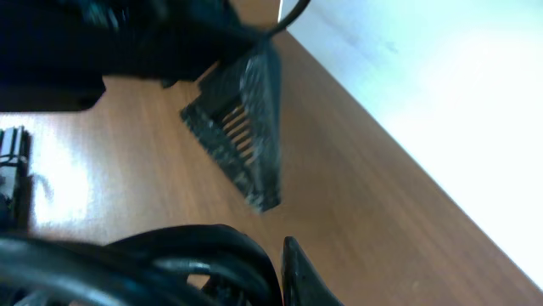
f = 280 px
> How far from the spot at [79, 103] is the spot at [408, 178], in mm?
610mm
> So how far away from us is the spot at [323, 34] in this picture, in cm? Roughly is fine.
81cm
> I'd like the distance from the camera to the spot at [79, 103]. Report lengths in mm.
110mm
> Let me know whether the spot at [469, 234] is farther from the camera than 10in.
yep
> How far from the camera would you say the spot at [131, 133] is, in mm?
587mm
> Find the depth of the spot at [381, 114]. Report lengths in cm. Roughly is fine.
68cm
